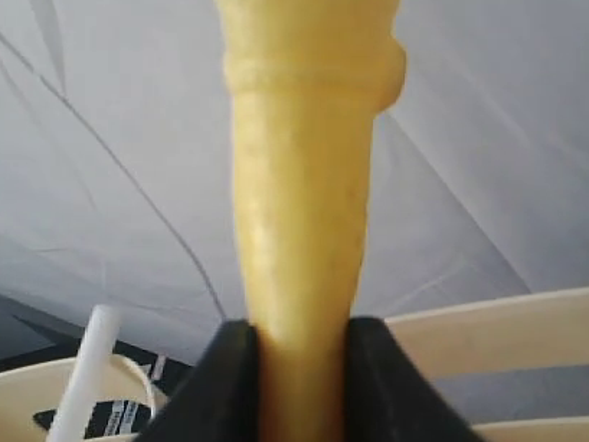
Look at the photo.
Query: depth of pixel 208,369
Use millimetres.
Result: Roughly 99 millimetres from the viewpoint.
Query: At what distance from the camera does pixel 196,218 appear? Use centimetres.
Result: It's about 42.1 centimetres away.
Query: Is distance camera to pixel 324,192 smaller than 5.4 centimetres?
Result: no
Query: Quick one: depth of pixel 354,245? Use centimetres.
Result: About 11.7 centimetres.
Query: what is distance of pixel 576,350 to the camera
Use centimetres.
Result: The camera is 18.4 centimetres from pixel 576,350.
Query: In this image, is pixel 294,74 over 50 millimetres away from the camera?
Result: yes
